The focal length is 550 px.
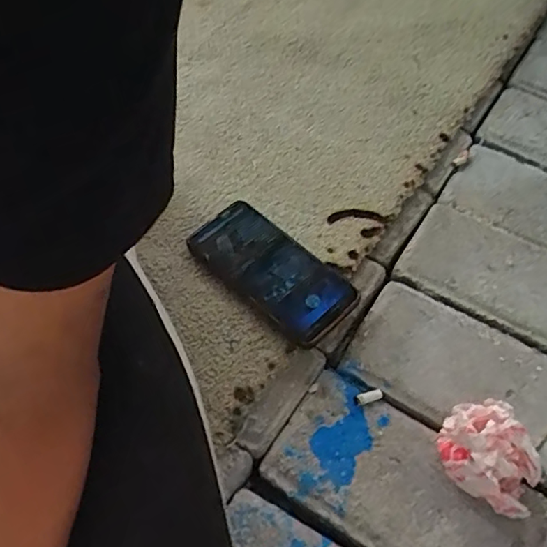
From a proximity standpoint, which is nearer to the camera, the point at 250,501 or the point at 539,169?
the point at 250,501

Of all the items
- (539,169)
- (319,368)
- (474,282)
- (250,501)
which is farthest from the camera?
(539,169)

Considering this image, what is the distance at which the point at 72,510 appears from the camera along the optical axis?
286mm

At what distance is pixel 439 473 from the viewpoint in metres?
0.43

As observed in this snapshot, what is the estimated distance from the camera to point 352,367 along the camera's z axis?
481 millimetres

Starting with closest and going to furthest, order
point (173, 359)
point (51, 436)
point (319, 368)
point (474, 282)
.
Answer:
point (51, 436), point (173, 359), point (319, 368), point (474, 282)

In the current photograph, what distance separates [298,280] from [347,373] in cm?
9.3

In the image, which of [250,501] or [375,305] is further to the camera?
[375,305]

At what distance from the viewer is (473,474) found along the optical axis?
0.40 meters

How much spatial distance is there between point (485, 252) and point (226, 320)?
0.890ft

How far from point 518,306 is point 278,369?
238 mm

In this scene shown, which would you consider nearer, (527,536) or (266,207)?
(527,536)

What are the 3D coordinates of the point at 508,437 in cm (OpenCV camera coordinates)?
(16.9, 11.8, 39.9)

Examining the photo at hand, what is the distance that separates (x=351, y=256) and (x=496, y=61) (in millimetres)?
378

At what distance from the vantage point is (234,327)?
487 mm

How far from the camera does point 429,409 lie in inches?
18.15

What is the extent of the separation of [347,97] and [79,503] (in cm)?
54.7

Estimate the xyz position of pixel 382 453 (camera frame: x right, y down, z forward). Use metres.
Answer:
(0.087, 0.143, 0.442)

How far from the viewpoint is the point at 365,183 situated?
0.59 m

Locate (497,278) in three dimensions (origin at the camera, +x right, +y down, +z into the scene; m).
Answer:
(0.218, 0.004, 0.539)

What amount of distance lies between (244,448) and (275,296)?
0.14 meters

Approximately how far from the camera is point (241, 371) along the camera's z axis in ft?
1.53

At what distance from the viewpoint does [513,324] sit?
51.4cm
